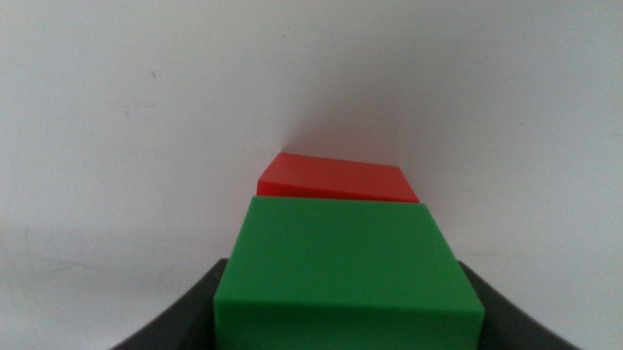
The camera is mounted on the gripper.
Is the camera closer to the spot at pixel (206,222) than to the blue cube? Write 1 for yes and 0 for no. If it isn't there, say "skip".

skip

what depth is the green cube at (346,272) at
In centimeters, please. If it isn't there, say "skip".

Somewhere near 8.9 centimeters.

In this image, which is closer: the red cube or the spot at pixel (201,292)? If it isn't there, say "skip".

The spot at pixel (201,292), by the look of it.

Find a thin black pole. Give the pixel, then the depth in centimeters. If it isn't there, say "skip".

skip

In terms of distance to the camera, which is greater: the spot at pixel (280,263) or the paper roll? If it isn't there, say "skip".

skip

